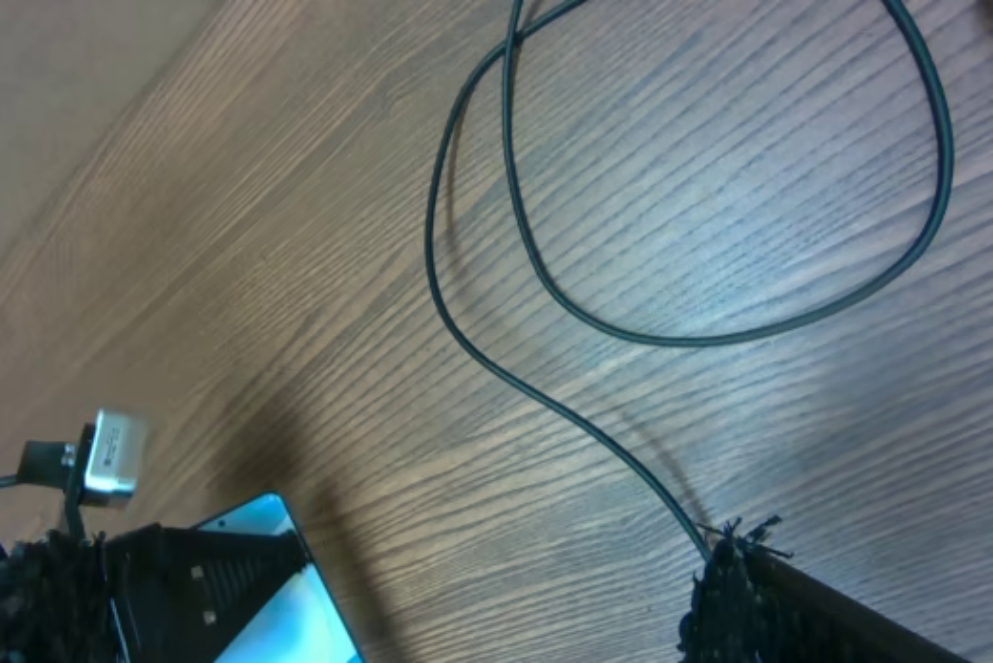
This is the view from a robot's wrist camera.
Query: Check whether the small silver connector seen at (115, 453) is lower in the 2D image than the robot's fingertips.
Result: no
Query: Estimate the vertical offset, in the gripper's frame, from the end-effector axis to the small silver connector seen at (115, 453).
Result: 9.9 cm down
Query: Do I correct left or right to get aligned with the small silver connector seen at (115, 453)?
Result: left
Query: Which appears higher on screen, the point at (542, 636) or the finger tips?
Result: the finger tips
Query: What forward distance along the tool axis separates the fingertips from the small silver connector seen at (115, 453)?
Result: 17.1 cm
